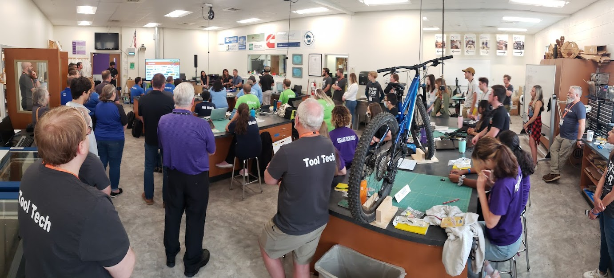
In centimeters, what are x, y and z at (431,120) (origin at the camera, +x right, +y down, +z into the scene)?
(200, -30, 635)

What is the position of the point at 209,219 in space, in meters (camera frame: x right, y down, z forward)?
(-1.08, 0.90, 4.38)

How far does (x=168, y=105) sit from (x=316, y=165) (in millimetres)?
2735

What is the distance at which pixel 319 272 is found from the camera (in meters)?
2.45

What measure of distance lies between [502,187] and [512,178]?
0.29ft

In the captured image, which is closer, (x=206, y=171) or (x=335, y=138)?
(x=206, y=171)

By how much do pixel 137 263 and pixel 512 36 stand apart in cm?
1585

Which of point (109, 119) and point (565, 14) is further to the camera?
point (565, 14)

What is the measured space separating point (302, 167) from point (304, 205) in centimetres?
25

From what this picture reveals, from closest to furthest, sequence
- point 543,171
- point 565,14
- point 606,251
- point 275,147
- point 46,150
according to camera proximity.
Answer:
point 46,150
point 606,251
point 275,147
point 543,171
point 565,14

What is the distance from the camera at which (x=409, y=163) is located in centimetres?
374

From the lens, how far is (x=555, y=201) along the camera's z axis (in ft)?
16.7

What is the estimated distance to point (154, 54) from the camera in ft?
53.2

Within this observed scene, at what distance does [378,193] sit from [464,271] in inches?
27.9

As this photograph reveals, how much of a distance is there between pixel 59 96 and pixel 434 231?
5549 millimetres

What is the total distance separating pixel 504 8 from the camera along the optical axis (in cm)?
860

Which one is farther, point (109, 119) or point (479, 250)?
point (109, 119)

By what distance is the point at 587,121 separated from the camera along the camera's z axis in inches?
264

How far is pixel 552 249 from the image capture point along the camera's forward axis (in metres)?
3.73

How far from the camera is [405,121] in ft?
9.31

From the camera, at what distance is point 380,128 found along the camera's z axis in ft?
8.79

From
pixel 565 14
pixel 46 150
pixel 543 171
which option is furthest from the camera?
pixel 565 14

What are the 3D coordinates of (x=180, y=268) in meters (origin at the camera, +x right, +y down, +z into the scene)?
(-1.08, 1.10, 3.36)
